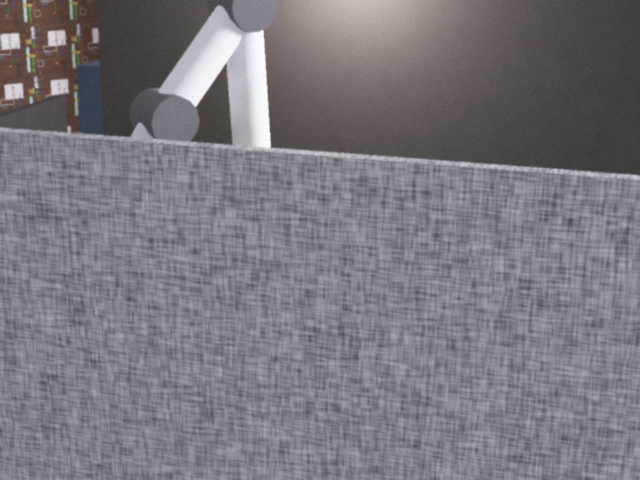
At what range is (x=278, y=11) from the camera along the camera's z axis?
2199 mm

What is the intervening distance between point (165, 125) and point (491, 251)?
0.597 metres

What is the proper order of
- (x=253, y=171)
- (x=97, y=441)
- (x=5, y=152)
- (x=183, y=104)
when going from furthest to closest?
(x=183, y=104)
(x=97, y=441)
(x=5, y=152)
(x=253, y=171)

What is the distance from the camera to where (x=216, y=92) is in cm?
228.6

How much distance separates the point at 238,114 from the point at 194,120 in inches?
4.06

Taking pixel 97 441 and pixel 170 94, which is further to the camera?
pixel 170 94

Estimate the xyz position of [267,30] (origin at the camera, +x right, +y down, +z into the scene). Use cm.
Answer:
(-10.9, -43.4, 221.7)

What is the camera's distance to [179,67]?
157.2cm

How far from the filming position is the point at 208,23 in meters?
1.588

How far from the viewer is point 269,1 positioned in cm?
159.3

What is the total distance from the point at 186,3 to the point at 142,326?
1.138 metres

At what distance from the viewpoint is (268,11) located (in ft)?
5.239

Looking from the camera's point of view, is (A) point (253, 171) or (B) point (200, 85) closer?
(A) point (253, 171)

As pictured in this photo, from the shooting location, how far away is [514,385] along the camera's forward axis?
1176mm

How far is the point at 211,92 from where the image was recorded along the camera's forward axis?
228.9cm

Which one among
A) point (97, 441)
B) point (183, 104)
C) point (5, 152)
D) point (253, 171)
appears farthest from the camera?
point (183, 104)

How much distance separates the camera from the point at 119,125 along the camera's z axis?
7.775 feet

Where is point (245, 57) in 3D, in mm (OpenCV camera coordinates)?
(-112, -275, 1614)

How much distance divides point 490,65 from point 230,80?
680 mm

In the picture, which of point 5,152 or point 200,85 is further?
point 200,85

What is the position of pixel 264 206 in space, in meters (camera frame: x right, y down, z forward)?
(-0.062, -0.037, 1.196)

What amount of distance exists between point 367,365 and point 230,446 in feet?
0.692

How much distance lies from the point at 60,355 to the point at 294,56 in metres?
1.067
